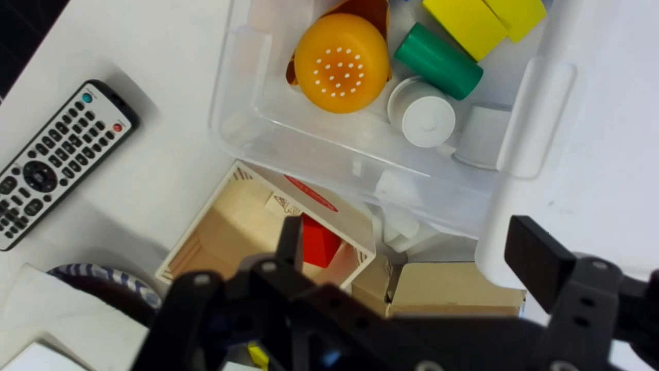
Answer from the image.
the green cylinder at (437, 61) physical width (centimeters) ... 3.0
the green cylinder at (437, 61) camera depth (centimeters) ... 27.8
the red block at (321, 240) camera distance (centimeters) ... 33.3
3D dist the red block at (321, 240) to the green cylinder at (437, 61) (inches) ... 6.9
